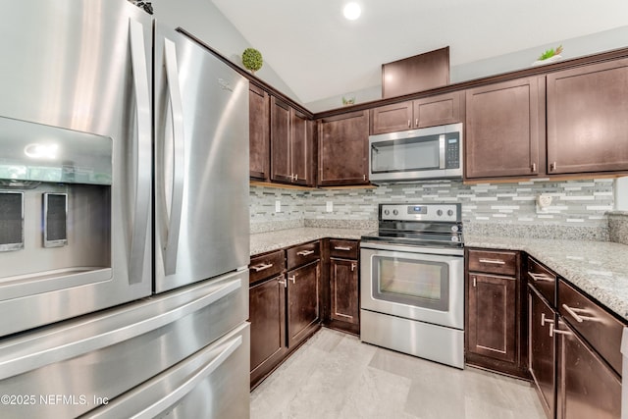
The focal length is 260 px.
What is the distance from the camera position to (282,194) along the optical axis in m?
2.88

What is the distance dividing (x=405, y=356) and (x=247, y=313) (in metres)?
1.48

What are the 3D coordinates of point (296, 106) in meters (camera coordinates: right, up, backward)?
(-0.17, 1.03, -2.54)

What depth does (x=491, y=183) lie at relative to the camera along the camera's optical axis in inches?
88.9

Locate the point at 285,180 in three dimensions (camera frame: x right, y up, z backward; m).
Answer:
(-0.27, 0.28, -2.39)

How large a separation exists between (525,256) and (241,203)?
1.92 meters

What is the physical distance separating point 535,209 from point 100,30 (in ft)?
9.72

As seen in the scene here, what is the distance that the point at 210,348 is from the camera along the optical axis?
42.8 inches

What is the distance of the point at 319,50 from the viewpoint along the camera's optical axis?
260cm

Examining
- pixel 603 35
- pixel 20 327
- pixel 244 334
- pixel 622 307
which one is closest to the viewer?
pixel 20 327

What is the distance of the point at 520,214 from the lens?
225 cm

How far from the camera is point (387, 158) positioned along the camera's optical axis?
8.03 ft

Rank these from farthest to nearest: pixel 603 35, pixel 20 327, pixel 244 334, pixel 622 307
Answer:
pixel 603 35 > pixel 244 334 > pixel 622 307 > pixel 20 327

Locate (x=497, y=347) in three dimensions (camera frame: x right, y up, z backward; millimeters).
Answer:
(1321, -998, -1843)

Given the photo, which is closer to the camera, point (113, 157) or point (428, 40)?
point (113, 157)

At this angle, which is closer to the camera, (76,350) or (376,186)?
(76,350)

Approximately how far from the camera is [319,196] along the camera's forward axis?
319 cm

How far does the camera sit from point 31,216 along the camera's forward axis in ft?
2.23

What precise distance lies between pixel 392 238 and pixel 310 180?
3.56 feet

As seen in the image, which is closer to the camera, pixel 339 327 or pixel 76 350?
pixel 76 350

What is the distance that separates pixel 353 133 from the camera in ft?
8.69

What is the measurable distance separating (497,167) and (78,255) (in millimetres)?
2601

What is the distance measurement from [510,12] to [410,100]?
3.00 ft
